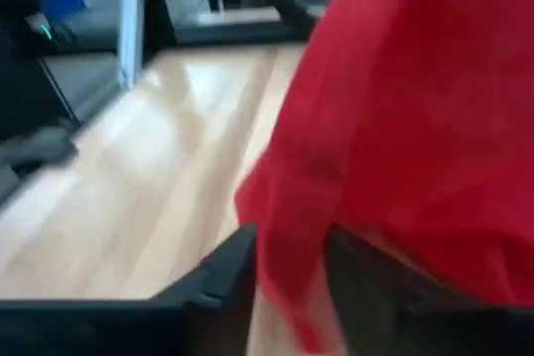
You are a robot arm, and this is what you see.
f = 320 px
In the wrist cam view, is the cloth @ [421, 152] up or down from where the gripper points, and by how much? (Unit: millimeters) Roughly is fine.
17 mm up

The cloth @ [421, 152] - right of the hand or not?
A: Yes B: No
A: Yes

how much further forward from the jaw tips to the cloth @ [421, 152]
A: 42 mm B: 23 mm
A: 42 mm

